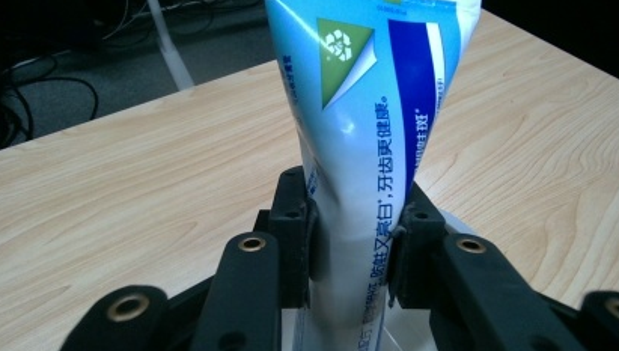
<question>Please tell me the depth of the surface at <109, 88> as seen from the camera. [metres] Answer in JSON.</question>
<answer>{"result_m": 1.359}</answer>
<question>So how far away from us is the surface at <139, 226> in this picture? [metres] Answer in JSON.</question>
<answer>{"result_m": 0.269}</answer>
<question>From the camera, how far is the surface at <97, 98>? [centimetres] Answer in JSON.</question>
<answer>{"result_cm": 131.9}</answer>
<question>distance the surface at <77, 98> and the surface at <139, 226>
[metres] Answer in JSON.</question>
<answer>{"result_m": 1.364}</answer>
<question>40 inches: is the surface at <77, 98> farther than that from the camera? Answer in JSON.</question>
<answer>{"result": true}</answer>
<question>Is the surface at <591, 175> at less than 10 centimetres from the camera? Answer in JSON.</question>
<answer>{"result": false}</answer>
